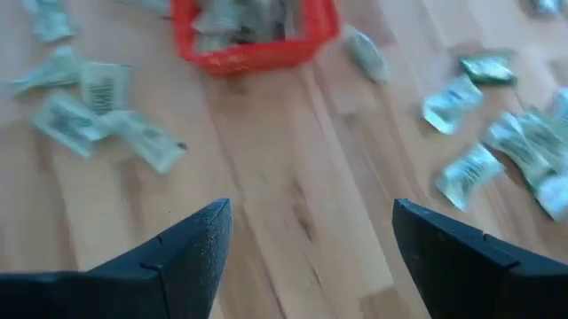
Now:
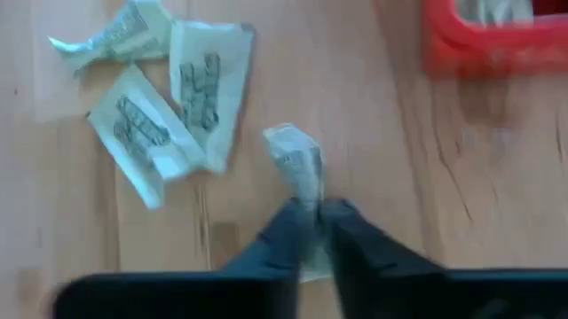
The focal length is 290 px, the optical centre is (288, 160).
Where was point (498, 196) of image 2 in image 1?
[247, 122]
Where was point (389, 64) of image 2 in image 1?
[196, 75]
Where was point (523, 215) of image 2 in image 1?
[257, 128]
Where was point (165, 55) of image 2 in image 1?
[77, 81]
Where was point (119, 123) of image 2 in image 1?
[54, 119]
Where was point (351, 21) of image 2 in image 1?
[177, 58]
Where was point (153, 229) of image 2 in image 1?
[85, 171]
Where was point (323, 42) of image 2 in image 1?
[165, 69]
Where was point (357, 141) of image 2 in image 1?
[186, 110]
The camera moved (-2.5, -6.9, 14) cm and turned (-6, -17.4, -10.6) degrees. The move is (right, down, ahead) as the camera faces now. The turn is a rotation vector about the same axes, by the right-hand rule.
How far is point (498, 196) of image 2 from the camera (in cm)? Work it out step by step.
Match in image 1: (247, 122)
Lens distortion: small
Without the rotation = (247, 122) rotated by (6, 17.4, 10.6) degrees = (346, 91)
Disparity in x = 346 - 498 = -152 px
Pixels from centre = 346 - 288 = 58 px
Depth = (focal length × move right - pixels from centre × move ahead) / disparity = (290 × (-2.5) - 58 × 14) / (-152) = (-725 - 812) / (-152) = -1537 / (-152) = 10.1 cm
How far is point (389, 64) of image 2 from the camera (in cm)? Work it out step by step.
Match in image 1: (196, 75)
Lens distortion: small
Without the rotation = (196, 75) rotated by (6, 17.4, 10.6) degrees = (305, 37)
Disparity in x = 305 - 389 = -84 px
Pixels from centre = 305 - 288 = 17 px
Depth = (focal length × move right - pixels from centre × move ahead) / disparity = (290 × (-2.5) - 17 × 14) / (-84) = (-725 - 238) / (-84) = -963 / (-84) = 11.5 cm
